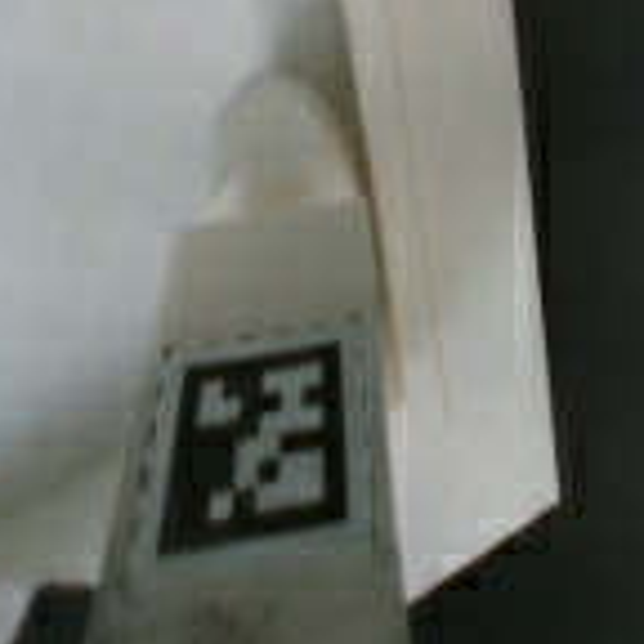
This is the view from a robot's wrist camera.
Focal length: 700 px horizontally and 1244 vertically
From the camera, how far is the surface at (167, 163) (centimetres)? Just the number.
14.4
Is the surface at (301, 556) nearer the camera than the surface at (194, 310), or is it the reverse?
surface at (301, 556)
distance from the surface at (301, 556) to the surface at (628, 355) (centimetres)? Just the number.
12.6
